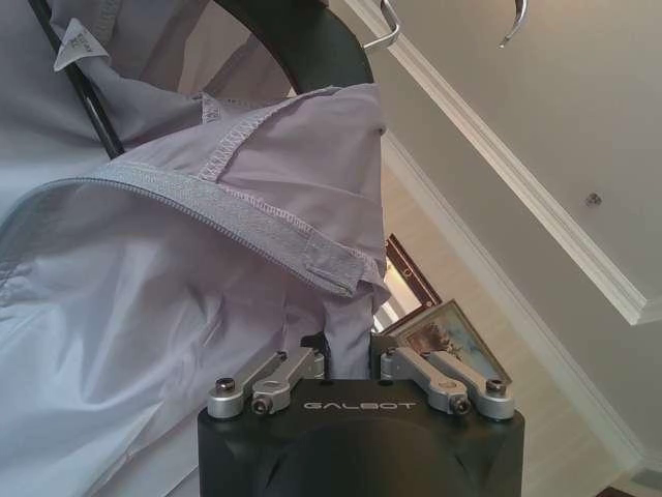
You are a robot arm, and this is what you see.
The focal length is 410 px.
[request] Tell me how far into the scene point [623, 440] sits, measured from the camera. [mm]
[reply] 3156 mm
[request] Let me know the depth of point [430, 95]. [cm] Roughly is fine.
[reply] 309 cm
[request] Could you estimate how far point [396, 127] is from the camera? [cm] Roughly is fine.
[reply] 392 cm
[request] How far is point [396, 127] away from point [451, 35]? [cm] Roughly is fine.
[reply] 127 cm
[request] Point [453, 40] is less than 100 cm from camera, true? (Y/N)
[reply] N
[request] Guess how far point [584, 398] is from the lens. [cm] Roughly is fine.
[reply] 327 cm
